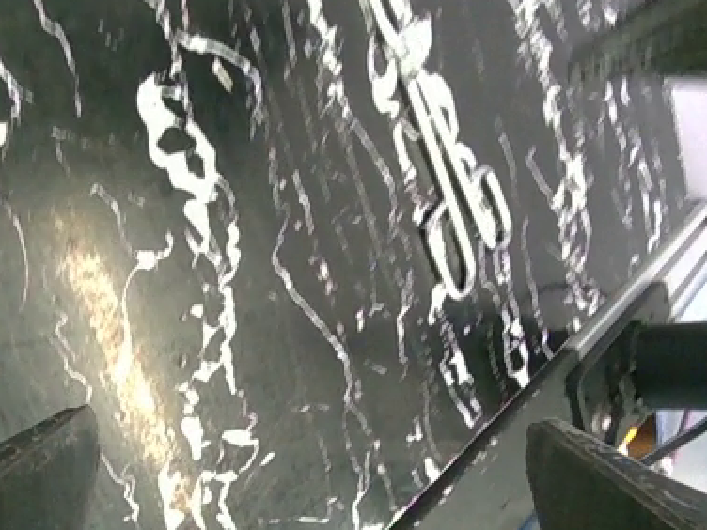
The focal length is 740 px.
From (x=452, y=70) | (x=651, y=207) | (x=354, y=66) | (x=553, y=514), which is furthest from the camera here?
(x=651, y=207)

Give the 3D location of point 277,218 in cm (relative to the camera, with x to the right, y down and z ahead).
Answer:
(-2.9, -1.7, 28.4)

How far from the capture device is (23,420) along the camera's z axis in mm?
197

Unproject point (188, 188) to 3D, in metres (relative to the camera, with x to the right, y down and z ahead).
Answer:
(-0.056, -0.026, 0.253)

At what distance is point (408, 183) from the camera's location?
0.355 m

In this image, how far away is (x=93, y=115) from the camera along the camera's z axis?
22.8 centimetres

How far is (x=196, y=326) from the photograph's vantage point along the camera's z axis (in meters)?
0.248

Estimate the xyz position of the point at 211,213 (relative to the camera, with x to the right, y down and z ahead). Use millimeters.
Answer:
(-50, -18, 259)

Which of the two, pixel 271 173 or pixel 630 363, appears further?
pixel 630 363

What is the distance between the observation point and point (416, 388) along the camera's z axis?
0.343m

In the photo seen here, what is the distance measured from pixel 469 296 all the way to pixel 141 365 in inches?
8.01

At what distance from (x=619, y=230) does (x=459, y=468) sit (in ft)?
0.910

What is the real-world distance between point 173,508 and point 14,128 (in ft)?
0.414

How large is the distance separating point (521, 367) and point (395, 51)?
0.621 feet

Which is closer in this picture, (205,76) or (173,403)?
(173,403)

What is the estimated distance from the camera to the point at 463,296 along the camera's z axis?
1.249ft

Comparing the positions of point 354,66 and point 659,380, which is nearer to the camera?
point 354,66

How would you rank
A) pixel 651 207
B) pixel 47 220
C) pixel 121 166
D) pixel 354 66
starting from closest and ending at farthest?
pixel 47 220, pixel 121 166, pixel 354 66, pixel 651 207

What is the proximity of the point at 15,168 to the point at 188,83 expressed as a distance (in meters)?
0.074

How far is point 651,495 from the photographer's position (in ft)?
0.329

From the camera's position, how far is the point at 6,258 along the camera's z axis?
0.200 meters

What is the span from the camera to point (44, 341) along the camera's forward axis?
0.674ft

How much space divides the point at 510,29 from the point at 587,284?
175 mm
